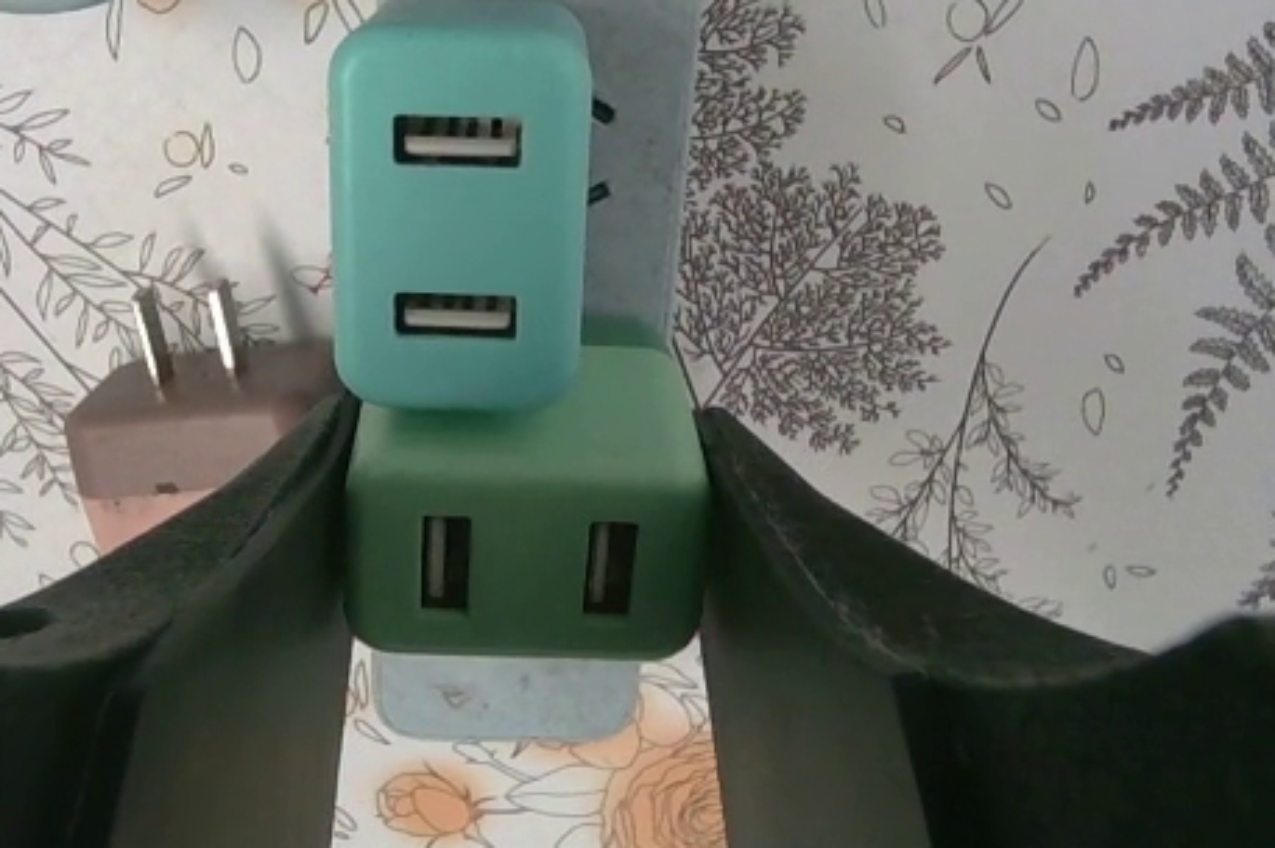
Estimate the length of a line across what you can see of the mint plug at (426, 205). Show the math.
Physical size ~ 2.6 cm
Edge pixels: (330, 205), (587, 205)
Size in the image = 587 - 330 = 257 px
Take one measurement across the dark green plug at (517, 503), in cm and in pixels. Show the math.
Physical size ~ 3.8 cm
Edge pixels: (347, 503), (707, 503)
Size in the image = 707 - 347 = 360 px
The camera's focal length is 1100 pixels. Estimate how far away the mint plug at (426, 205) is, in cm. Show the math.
Depth = focal length * physical size / size in the image = 1100 * 2.6 / 257 = 11.1 cm
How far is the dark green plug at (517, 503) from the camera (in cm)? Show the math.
Depth = focal length * physical size / size in the image = 1100 * 3.8 / 360 = 11.6 cm
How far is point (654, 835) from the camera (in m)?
0.222
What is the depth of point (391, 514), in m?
0.117
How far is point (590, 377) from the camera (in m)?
0.134
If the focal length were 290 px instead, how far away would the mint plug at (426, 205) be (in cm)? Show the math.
Depth = focal length * physical size / size in the image = 290 * 2.6 / 257 = 2.9 cm
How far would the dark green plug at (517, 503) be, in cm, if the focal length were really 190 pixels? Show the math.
Depth = focal length * physical size / size in the image = 190 * 3.8 / 360 = 2.0 cm
